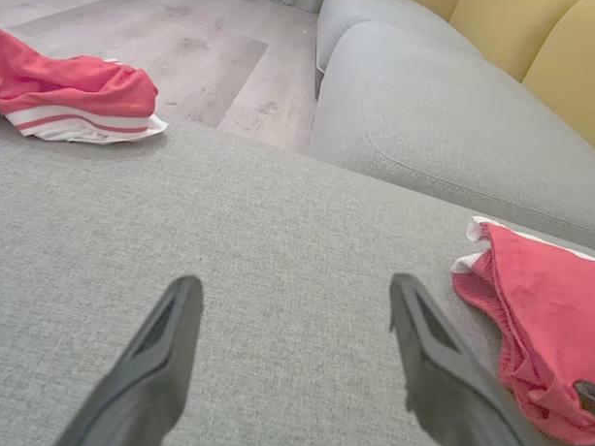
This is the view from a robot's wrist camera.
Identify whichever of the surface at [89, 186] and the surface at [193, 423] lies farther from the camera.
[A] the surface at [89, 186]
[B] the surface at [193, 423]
[A]
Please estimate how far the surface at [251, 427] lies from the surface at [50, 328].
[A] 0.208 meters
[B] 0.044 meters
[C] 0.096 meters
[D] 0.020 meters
[C]
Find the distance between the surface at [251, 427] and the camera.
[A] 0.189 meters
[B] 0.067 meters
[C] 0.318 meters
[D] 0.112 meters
[A]
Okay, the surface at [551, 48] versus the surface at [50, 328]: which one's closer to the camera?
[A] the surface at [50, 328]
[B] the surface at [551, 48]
[A]
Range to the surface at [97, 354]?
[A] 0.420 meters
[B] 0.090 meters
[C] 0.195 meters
[C]
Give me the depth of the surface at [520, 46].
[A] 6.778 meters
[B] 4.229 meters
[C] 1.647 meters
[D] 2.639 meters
[C]
